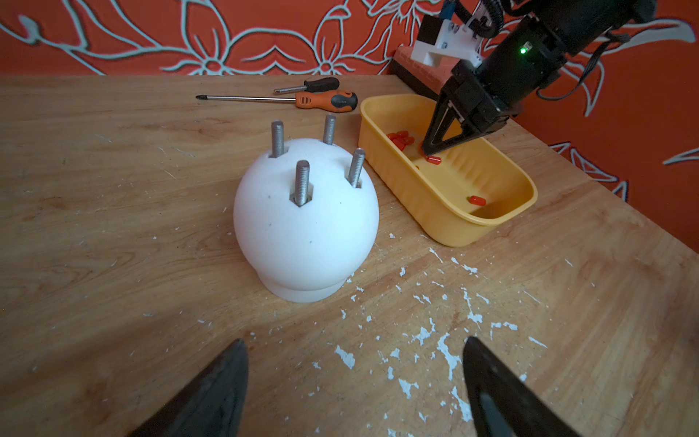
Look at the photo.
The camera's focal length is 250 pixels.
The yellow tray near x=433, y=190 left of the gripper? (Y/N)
N.

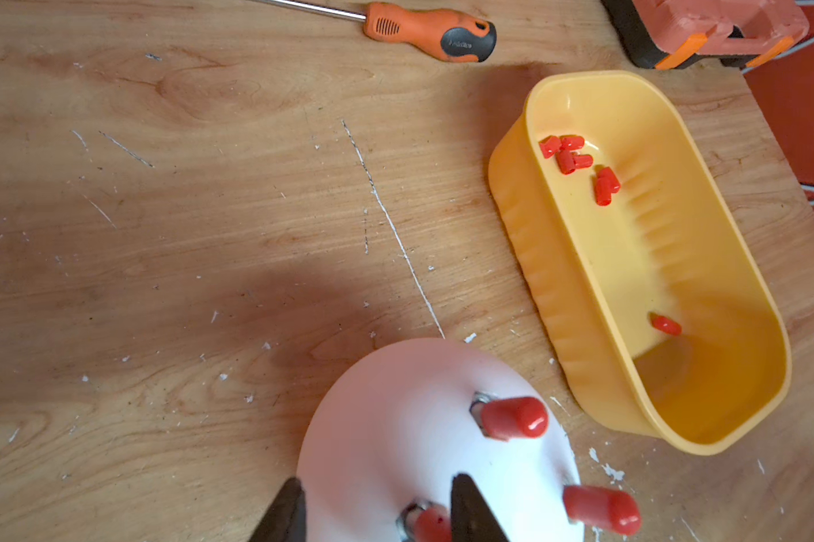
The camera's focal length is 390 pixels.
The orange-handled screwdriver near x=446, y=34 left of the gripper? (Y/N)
N.

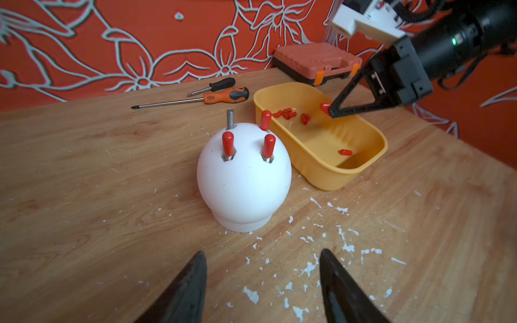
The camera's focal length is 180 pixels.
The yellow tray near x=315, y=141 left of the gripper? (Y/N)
N.

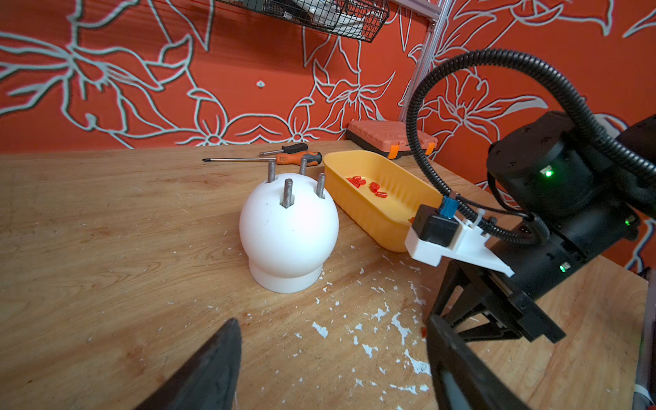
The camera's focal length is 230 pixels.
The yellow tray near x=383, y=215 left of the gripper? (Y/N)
N.

